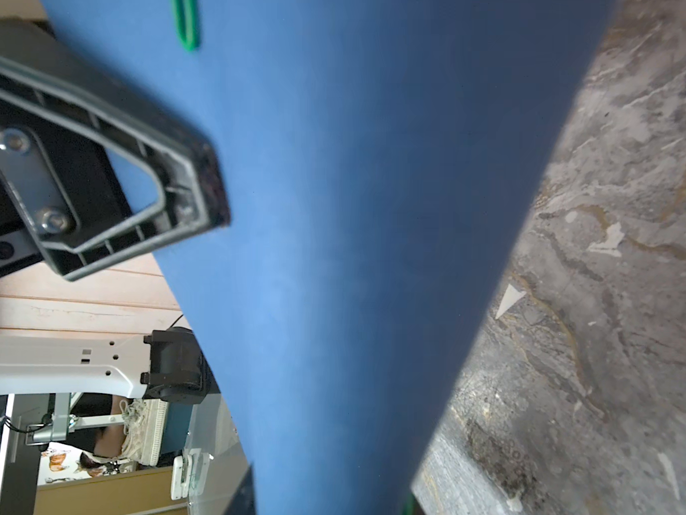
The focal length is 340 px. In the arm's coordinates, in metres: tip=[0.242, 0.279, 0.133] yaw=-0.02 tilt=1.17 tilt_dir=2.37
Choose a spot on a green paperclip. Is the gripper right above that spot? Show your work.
Green paperclip: pixel (184, 17)
Spot straight below the gripper: (556, 435)
Error right in the picture: about 0.042 m (as if seen from straight overhead; perspective puts the point's pixel left of the landing spot)
Error up in the picture: about 0.077 m
Picture right, in the arm's axes = (cos(yaw), sin(yaw)) = (cos(-0.02), sin(-0.02)) = (1.000, -0.020)
Picture up, in the arm's axes = (-sin(yaw), cos(yaw)) = (0.020, 1.000)
Move = error right * picture right + error up * picture up = 0.042 * (1.000, -0.020) + 0.077 * (0.020, 1.000) = (0.044, 0.076) m
Goal = tip + move = (0.242, 0.279) + (0.044, 0.076) = (0.286, 0.355) m
Length of the move = sqrt(0.044^2 + 0.076^2) = 0.088 m
Lined up (within 0.02 m)? 0.088 >= 0.02, so no
